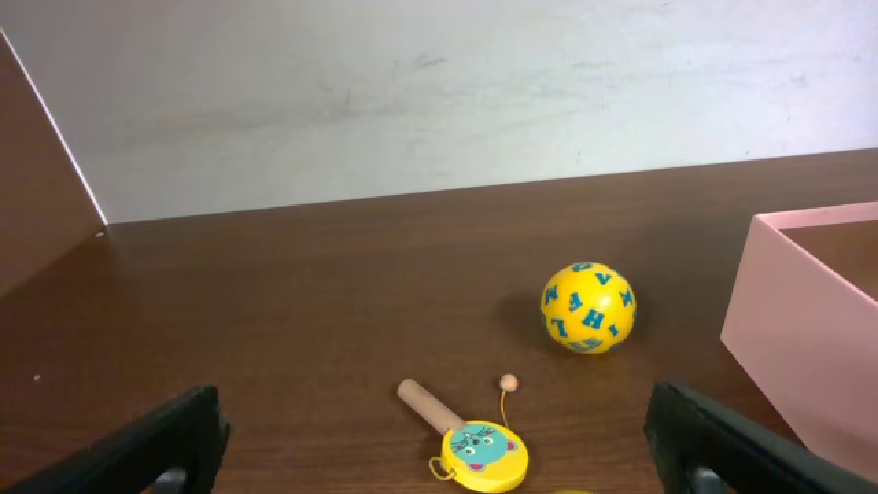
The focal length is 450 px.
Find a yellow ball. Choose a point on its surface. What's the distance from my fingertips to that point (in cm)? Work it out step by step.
Where the fingertips would meet: pixel (437, 405), depth: about 9.5 cm
Yellow ball: pixel (586, 302), depth: about 31.4 cm
Ahead = object depth - fingertip depth = 31.4 - 9.5 = 21.9 cm
Right of the fingertips: about 10.3 cm
Down from the fingertips: about 0.5 cm
Total distance = sqrt(ahead^2 + right^2 + down^2) = sqrt(21.9^2 + 10.3^2 + 0.5^2) = 24.2 cm
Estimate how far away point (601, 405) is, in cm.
29.8
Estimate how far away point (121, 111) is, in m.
0.608
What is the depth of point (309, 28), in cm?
55.2
